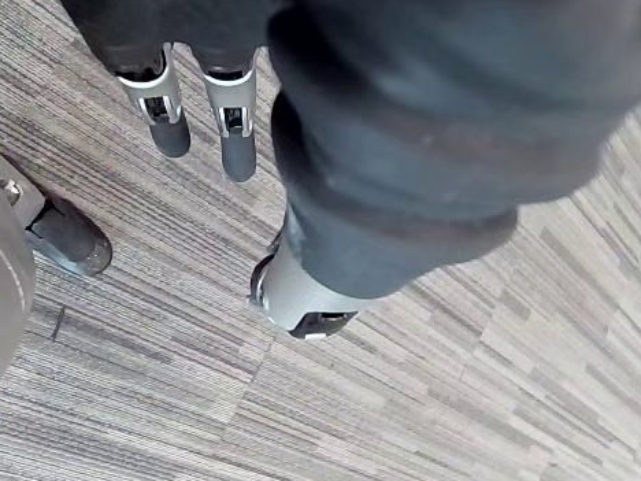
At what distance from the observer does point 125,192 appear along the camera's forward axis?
0.508 m

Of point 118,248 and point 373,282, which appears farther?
point 118,248

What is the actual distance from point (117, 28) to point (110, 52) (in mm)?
15

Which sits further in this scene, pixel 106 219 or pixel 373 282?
pixel 106 219

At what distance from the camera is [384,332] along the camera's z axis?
75.4cm

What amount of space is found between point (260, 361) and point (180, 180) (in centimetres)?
30.3

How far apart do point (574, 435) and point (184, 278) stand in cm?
107.5

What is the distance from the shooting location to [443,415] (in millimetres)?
856

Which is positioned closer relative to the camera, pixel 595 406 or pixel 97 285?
pixel 97 285

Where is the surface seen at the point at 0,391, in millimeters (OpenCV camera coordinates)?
(-387, 183, 472)

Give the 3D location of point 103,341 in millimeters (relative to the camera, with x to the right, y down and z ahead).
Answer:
(-286, 134, 523)

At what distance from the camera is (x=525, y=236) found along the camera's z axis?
0.903 m

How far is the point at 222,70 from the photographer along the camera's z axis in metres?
0.128

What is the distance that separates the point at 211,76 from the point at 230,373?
0.556 m

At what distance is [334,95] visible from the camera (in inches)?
2.28

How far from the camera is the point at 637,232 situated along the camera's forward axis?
1.124 m

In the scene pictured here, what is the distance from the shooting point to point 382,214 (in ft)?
0.236

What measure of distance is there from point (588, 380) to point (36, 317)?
1216 millimetres

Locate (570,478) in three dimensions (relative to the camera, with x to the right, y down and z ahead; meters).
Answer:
(0.634, 0.608, 1.125)

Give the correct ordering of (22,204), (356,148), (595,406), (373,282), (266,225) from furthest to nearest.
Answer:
(595,406), (266,225), (22,204), (373,282), (356,148)

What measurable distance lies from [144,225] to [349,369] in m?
0.424

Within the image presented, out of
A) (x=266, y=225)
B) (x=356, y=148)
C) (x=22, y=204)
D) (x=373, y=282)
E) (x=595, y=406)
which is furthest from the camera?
(x=595, y=406)

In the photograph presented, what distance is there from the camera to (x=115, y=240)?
1.678 feet
